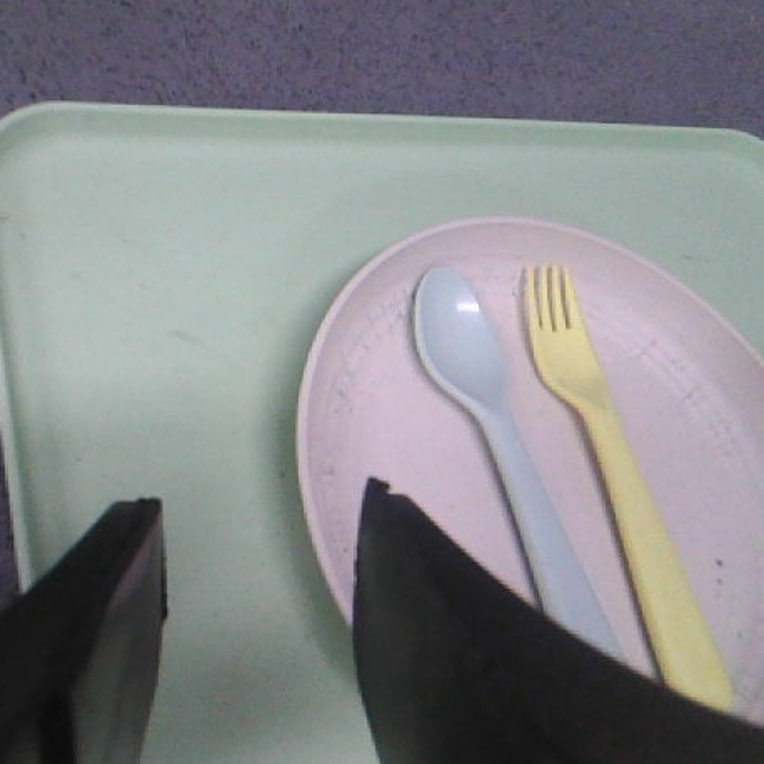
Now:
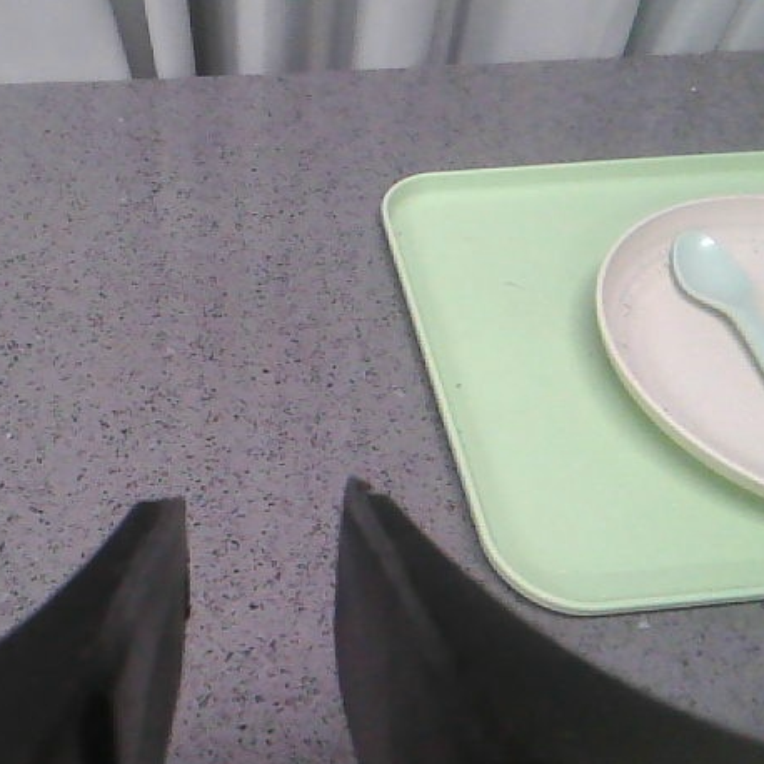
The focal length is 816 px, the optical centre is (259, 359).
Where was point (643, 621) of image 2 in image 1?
out of view
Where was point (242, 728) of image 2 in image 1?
out of view
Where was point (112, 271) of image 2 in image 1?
out of view
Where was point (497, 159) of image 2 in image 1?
[187, 74]
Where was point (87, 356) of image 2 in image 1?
out of view
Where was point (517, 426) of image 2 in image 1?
hidden
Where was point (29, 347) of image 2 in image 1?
out of view
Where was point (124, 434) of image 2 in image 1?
out of view
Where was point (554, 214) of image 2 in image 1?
[259, 197]
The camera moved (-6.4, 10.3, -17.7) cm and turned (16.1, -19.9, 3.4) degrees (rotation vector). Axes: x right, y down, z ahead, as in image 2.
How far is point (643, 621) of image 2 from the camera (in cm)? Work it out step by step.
Match in image 1: out of view, so can't triangulate
Depth ≈ 30.6 cm
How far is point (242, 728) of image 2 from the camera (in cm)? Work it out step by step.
Match in image 1: out of view, so can't triangulate
Depth ≈ 28.2 cm
